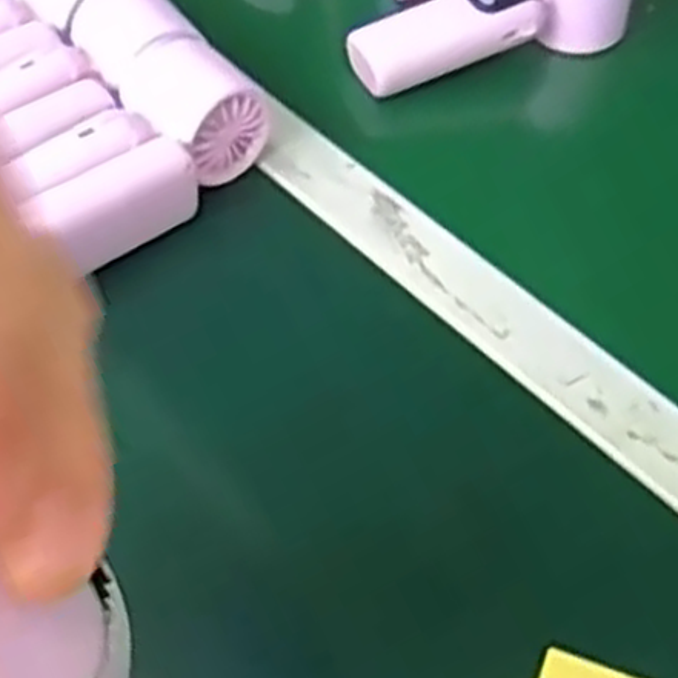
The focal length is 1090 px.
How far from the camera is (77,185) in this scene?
1.580 feet

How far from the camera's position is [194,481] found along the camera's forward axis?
57.5 cm

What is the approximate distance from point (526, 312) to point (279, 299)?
0.430ft

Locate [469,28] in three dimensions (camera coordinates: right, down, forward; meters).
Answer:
(0.072, -0.169, 0.609)

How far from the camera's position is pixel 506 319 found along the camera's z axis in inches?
19.23

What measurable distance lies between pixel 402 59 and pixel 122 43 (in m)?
0.153

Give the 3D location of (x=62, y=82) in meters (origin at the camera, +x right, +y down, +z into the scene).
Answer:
(-0.134, -0.123, 0.536)

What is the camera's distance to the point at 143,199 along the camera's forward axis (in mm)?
494

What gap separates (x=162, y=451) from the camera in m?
0.575

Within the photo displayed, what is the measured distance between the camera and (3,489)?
104 millimetres

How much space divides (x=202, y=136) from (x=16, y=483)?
43.1 centimetres

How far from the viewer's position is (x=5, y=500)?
10.5cm

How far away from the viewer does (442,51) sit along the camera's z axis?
0.609 m

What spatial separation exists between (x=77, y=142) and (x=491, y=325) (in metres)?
0.205

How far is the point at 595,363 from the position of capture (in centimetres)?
46.9

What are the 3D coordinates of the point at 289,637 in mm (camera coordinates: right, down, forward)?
(-27, 163, 586)

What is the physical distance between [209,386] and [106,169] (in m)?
0.130
